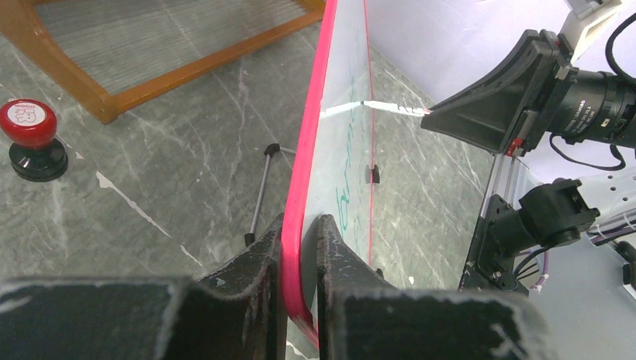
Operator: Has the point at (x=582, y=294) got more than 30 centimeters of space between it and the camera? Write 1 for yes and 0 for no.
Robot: 1
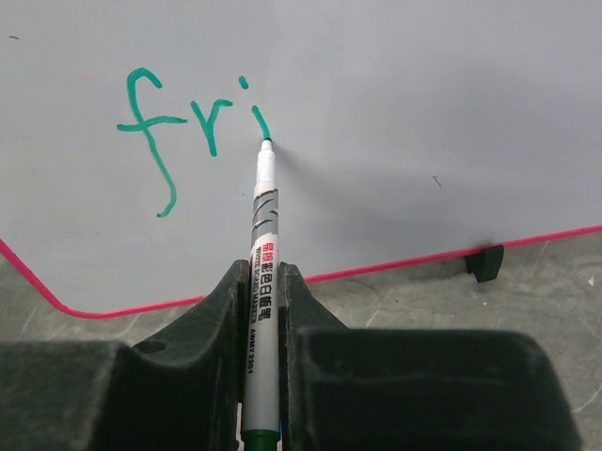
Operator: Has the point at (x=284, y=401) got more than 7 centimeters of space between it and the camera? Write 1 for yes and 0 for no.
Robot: 1
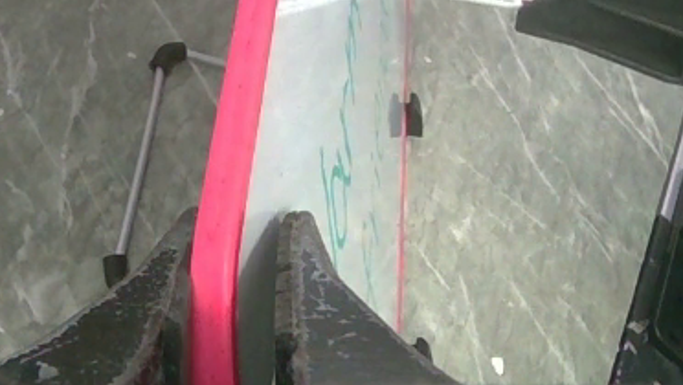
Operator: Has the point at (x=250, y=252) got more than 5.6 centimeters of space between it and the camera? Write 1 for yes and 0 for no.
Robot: 1
